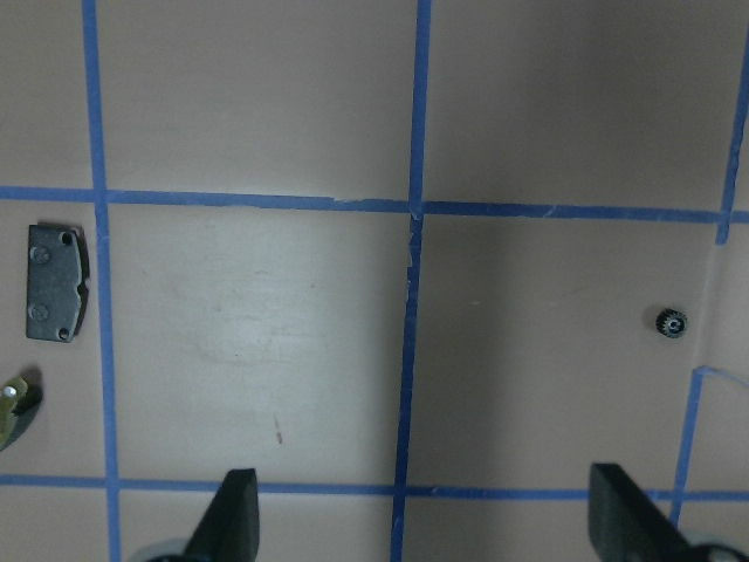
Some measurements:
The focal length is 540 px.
Give the along-axis distance from the fingertip plane to the gear at (672, 321). Answer in cm.
27.7 cm
How far should you strafe to line up with the gear at (672, 321) in cm?
22.1 cm to the right
